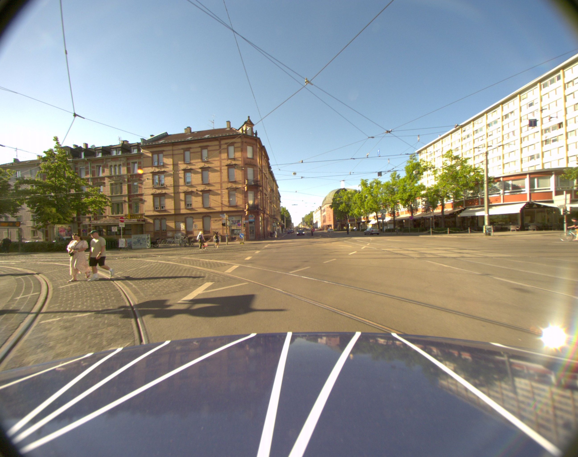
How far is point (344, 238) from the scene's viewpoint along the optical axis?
15021 millimetres

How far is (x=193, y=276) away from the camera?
735 centimetres

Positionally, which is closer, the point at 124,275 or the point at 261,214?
the point at 124,275

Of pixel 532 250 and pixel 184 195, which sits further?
pixel 184 195

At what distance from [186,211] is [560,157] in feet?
274

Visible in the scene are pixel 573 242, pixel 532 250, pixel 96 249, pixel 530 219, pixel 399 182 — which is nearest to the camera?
pixel 96 249

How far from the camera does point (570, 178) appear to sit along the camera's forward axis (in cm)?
2615

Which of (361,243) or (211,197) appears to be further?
(211,197)

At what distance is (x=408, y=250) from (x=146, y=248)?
25784 millimetres

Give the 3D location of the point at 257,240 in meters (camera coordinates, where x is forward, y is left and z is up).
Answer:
(32.25, 5.12, -1.51)

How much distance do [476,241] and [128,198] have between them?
4558 cm

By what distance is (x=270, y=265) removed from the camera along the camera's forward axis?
9248 mm

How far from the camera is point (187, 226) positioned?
3364 cm

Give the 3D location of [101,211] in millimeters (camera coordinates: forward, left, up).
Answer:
(36676, 34139, 3426)

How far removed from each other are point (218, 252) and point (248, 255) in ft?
12.5

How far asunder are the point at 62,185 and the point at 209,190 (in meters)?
18.1

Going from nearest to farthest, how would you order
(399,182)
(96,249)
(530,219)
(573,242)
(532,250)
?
(96,249)
(532,250)
(573,242)
(530,219)
(399,182)

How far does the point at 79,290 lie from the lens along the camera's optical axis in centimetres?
602

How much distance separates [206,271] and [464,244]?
12370 millimetres

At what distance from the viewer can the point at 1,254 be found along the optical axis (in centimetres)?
1968

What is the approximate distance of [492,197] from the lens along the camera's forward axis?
96.7 ft

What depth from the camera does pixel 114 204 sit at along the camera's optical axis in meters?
36.0

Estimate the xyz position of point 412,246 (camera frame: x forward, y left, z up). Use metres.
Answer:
(9.75, -5.88, -0.73)
